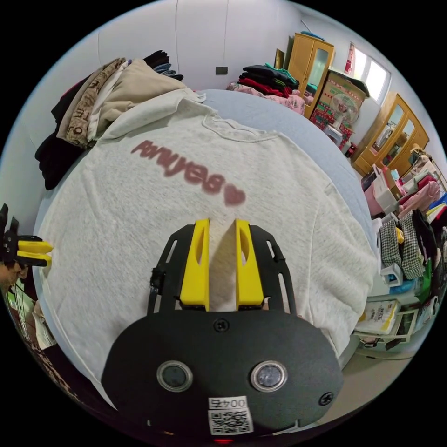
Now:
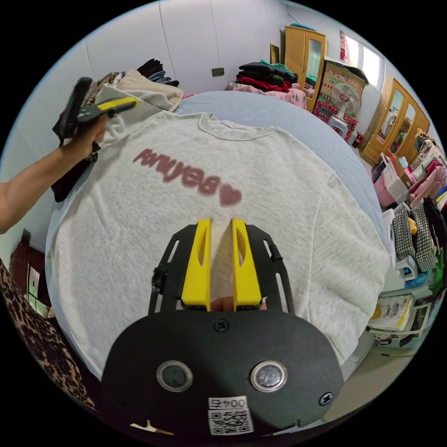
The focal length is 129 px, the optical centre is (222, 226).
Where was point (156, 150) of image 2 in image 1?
[156, 142]
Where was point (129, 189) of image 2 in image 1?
[126, 180]
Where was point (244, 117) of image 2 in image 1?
[247, 119]
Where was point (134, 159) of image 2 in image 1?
[132, 149]
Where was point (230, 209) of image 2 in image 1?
[234, 209]
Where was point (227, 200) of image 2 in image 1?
[231, 200]
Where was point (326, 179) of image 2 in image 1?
[324, 187]
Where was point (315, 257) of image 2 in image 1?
[313, 259]
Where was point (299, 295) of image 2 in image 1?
[300, 293]
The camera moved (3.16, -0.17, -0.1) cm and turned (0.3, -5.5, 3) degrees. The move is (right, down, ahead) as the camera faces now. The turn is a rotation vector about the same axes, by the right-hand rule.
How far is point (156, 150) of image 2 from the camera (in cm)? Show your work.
In image 1: (156, 142)
Lens distortion: too large to triangulate
Estimated depth ≈ 36.9 cm
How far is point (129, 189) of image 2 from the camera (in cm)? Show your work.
In image 1: (126, 180)
Lens distortion: too large to triangulate
Estimated depth ≈ 30.9 cm
